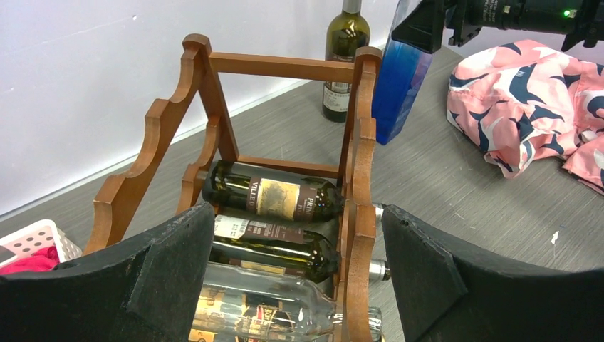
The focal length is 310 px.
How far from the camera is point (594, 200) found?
0.53 meters

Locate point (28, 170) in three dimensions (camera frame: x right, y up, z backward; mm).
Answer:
(-465, 4, -517)

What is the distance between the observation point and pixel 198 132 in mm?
635

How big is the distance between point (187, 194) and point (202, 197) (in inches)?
3.45

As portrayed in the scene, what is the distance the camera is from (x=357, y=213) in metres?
0.23

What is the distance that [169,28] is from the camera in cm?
49.7

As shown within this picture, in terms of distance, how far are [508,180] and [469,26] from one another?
325 mm

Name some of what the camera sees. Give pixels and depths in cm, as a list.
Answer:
- wine rack [362,164]: 27.9 cm

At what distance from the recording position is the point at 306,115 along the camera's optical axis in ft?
2.17

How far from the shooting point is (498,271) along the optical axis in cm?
6.6

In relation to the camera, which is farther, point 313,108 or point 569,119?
point 313,108

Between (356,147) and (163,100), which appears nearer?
(356,147)

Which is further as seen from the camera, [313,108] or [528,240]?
[313,108]

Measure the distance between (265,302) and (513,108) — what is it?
0.50 metres

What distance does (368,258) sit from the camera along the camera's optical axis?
0.23 meters

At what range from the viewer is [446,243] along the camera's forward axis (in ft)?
0.31

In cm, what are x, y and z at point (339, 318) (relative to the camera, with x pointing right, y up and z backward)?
(3.6, -13.9, -29.3)

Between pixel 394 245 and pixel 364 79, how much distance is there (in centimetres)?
24.6
